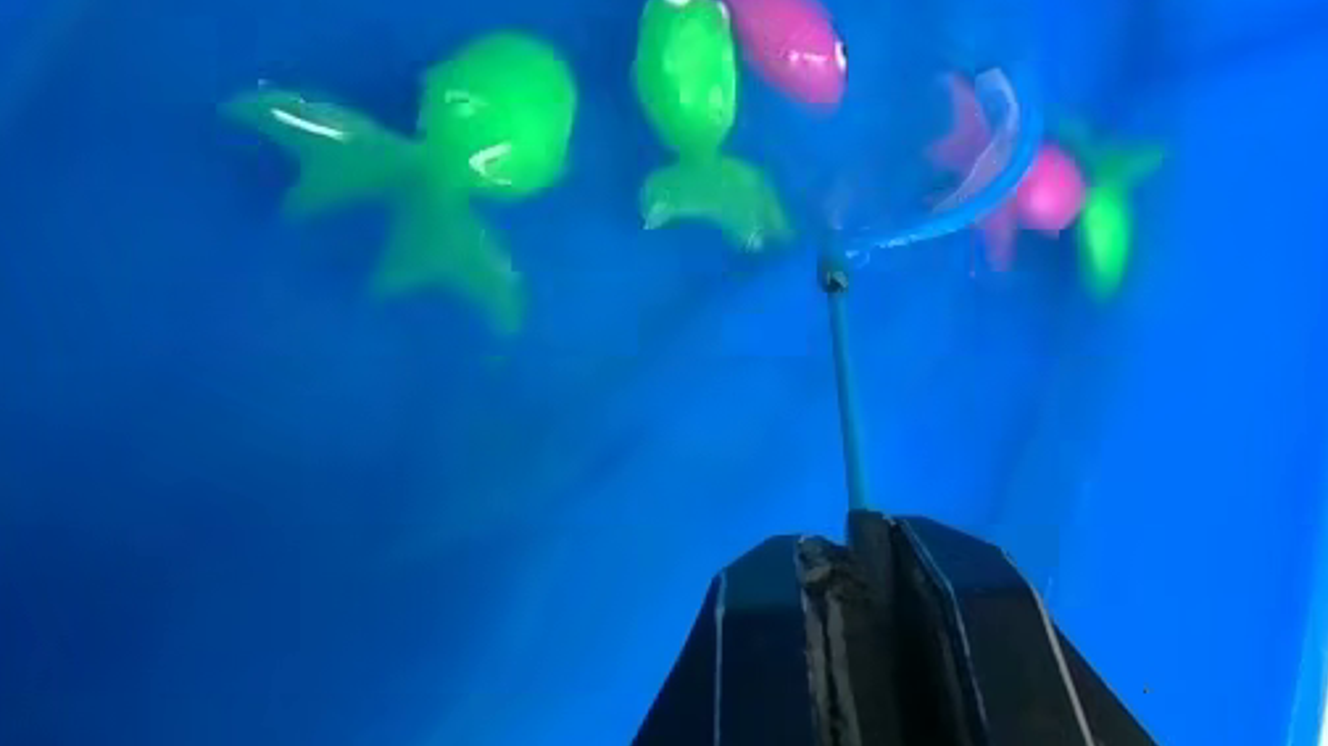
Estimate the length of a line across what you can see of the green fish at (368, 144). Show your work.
Real span ≈ 3.9 cm
Opposite edges: (224, 105), (540, 191)
Apparent span = √((540 - 224)² + (191 - 105)²) = 327 px
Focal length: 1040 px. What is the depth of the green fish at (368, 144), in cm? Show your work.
Depth = focal length · real span / apparent span = 1040 · 3.9 / 327 = 12.4 cm
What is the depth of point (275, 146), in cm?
12.1
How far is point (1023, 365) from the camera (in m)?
0.21
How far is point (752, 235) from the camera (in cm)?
16.7
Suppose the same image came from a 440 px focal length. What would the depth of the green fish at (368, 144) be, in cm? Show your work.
Depth = focal length · real span / apparent span = 440 · 3.9 / 327 = 5.2 cm
